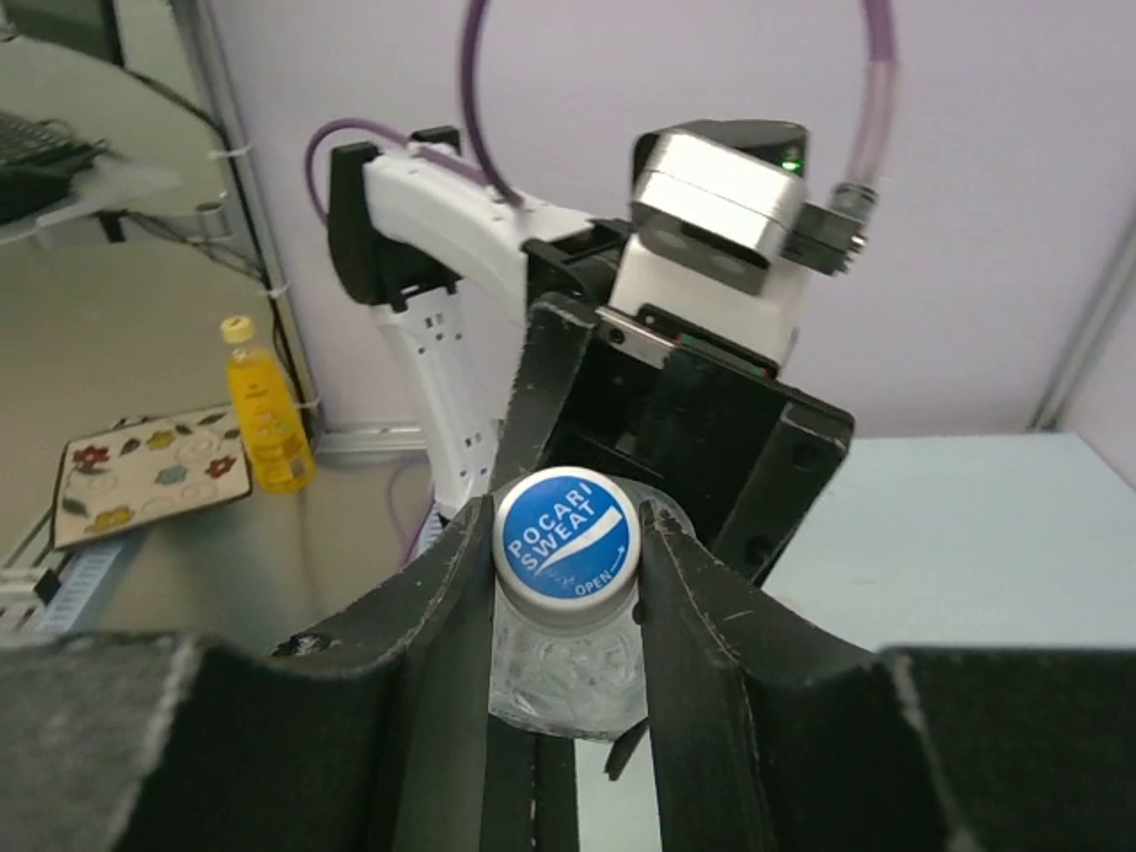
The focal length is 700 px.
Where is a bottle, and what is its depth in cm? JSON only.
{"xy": [277, 448], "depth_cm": 80.5}
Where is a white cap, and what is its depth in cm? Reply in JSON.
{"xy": [565, 524], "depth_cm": 13.0}
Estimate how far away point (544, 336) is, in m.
0.221
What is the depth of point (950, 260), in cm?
84.4
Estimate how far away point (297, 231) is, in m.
0.782
